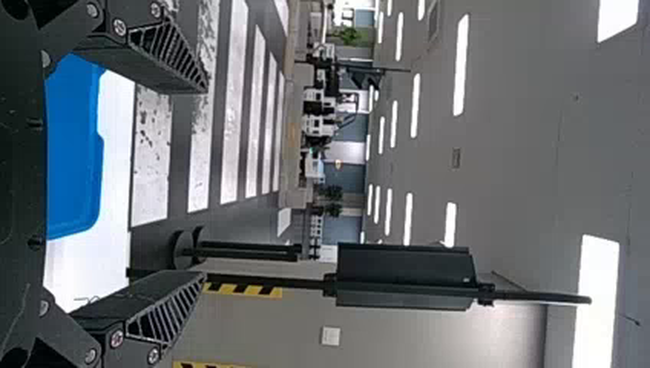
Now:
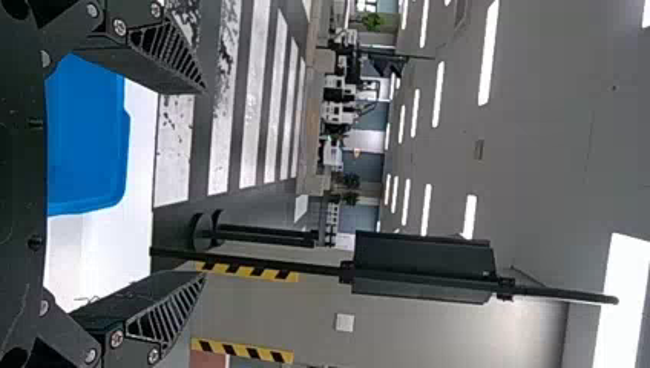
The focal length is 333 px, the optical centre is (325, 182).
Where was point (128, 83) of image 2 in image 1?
[102, 103]
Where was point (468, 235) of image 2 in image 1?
[449, 243]
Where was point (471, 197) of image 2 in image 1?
[451, 205]
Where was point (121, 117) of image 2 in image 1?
[95, 141]
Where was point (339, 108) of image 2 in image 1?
[319, 120]
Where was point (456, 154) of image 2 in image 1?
[434, 163]
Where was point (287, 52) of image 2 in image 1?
[265, 67]
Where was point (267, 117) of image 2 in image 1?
[247, 131]
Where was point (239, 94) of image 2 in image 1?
[218, 109]
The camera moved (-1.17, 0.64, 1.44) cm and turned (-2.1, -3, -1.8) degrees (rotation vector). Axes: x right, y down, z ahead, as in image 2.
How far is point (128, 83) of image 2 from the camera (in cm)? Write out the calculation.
In image 1: (102, 103)
Lens distortion: small
With the camera's turn undone = (102, 103) rotated by (2.1, 3, 1.8) degrees = (127, 86)
Disparity in y = 86 - 83 = 3 px, too small to triangulate
Estimated depth ~ 52.0 cm
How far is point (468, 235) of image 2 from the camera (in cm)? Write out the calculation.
In image 1: (449, 243)
Lens distortion: small
With the camera's turn undone = (449, 243) rotated by (2.1, 3, 1.8) degrees = (467, 236)
Disparity in x = 467 - 468 = -1 px, too small to triangulate
Estimated depth ~ 427.1 cm
